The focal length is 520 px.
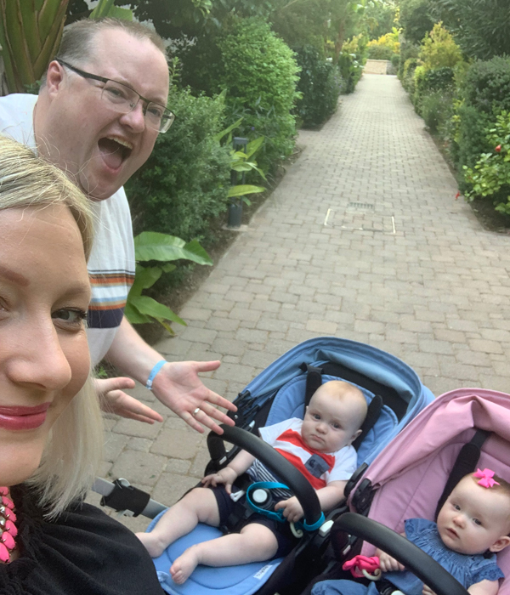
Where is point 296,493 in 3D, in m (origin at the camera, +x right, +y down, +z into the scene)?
(0.14, 0.66, 1.76)

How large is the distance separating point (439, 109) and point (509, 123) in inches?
321

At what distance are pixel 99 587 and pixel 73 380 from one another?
0.50 meters

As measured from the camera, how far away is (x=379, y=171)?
11766 mm

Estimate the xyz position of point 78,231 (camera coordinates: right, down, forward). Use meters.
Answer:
(-0.30, -0.11, 0.90)

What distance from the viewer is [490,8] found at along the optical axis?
1106cm

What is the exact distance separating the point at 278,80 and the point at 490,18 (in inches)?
230

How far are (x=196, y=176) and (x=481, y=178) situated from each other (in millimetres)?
5324

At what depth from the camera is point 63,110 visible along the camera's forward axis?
174 centimetres

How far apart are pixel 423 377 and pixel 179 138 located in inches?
118

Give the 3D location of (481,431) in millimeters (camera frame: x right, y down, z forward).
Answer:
(947, 560, 2178)

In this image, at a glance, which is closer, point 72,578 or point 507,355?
point 72,578

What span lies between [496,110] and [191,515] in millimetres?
8436

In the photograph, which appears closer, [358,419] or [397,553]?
[397,553]

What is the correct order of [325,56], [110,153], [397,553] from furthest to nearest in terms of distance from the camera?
[325,56] > [110,153] > [397,553]

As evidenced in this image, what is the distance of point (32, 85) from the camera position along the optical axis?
4.02 metres

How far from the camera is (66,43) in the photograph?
186 centimetres

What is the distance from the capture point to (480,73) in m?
8.89

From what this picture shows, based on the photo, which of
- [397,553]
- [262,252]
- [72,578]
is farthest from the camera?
[262,252]

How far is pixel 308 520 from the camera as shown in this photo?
1.85 m

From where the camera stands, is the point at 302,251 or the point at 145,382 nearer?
the point at 145,382

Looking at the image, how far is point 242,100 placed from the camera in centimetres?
851

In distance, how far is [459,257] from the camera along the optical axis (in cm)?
705
